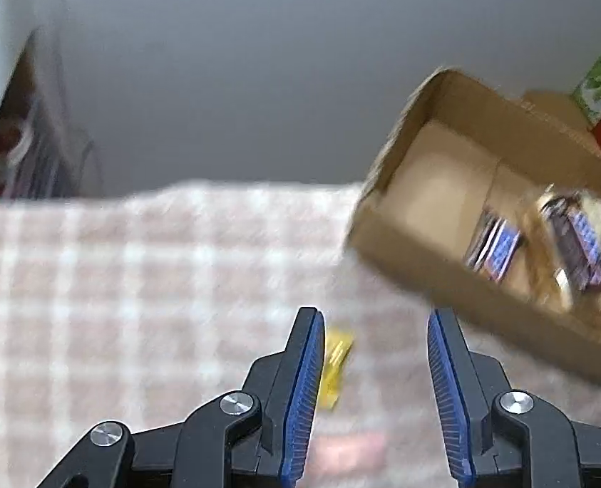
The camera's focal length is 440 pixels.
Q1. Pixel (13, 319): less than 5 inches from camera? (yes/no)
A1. No.

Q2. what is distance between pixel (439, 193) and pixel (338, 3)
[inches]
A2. 17.0

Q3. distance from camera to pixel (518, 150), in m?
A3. 0.346

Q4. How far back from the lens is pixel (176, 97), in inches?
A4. 29.2

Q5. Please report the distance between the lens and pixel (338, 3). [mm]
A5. 604

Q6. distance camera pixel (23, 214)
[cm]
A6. 27.4

